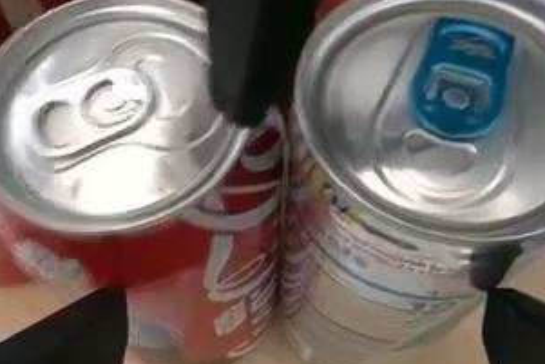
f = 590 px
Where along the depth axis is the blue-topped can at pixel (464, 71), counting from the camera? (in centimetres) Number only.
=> 9.5
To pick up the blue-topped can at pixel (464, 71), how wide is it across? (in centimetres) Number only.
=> 1.4
